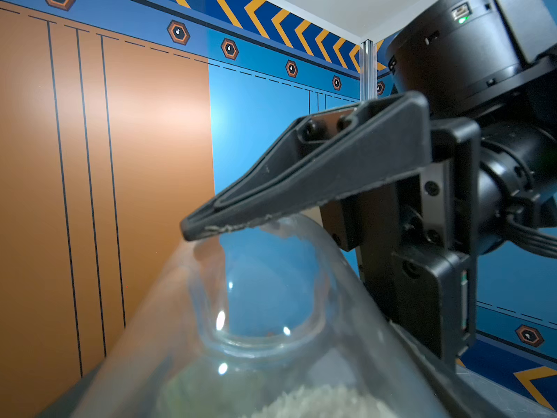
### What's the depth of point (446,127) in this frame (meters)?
0.078

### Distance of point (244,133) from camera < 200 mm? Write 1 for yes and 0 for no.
0

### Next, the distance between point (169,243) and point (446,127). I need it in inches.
20.7

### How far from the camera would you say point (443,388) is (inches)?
2.5

